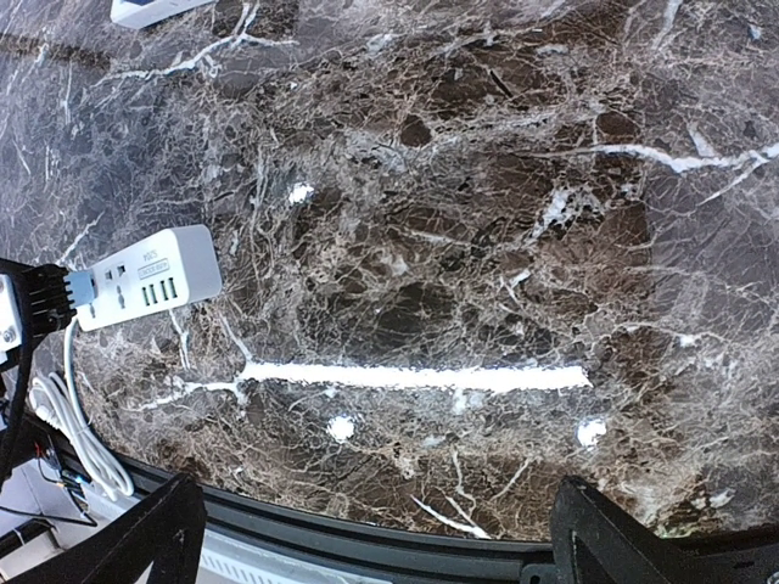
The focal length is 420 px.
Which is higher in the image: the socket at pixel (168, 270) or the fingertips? The socket at pixel (168, 270).
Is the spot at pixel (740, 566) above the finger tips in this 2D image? No.
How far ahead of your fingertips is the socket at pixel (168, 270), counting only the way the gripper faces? 155 millimeters.
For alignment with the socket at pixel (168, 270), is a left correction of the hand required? Yes.
